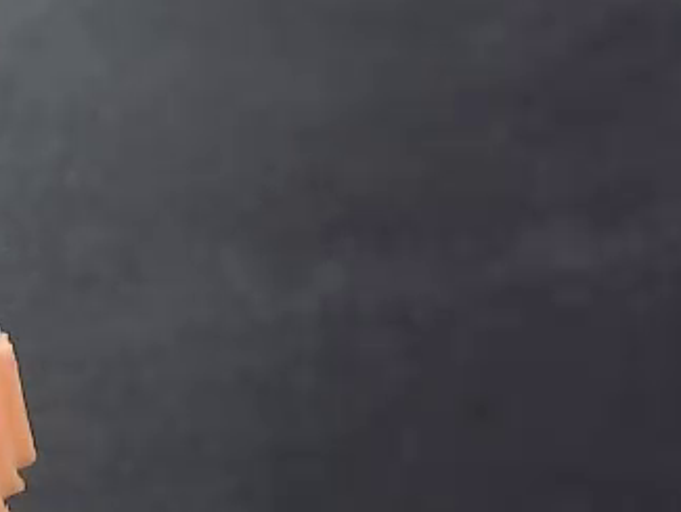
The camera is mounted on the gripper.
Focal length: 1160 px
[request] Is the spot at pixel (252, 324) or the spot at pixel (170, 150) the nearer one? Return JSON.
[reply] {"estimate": "spot at pixel (252, 324)"}
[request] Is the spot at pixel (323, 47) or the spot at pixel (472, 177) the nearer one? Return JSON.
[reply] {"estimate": "spot at pixel (472, 177)"}
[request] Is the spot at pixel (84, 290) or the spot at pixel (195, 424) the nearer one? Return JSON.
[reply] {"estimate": "spot at pixel (195, 424)"}
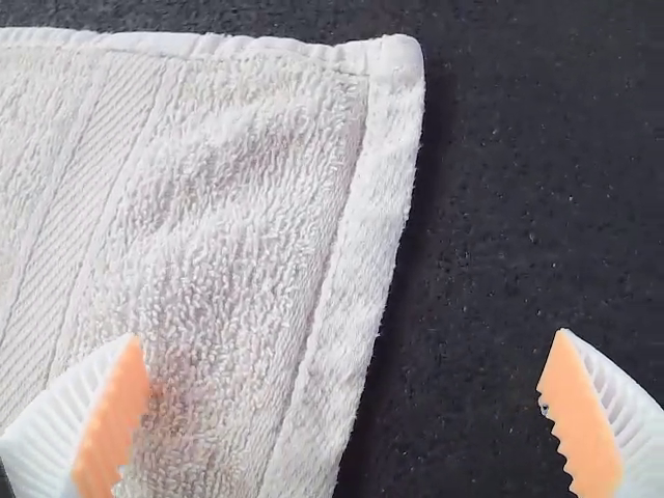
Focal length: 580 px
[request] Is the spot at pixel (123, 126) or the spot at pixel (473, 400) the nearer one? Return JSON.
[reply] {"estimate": "spot at pixel (473, 400)"}
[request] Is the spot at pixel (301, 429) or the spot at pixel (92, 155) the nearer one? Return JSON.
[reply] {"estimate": "spot at pixel (301, 429)"}
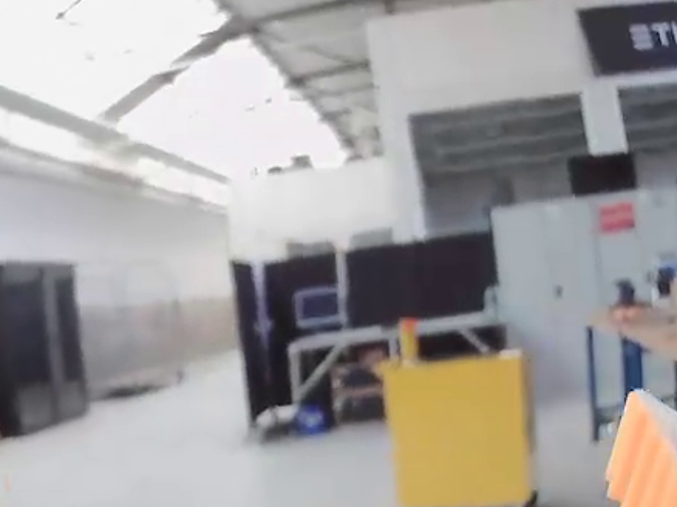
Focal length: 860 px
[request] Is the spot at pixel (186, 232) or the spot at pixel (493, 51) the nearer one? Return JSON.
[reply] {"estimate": "spot at pixel (493, 51)"}
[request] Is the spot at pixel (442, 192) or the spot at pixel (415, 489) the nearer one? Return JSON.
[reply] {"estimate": "spot at pixel (415, 489)"}
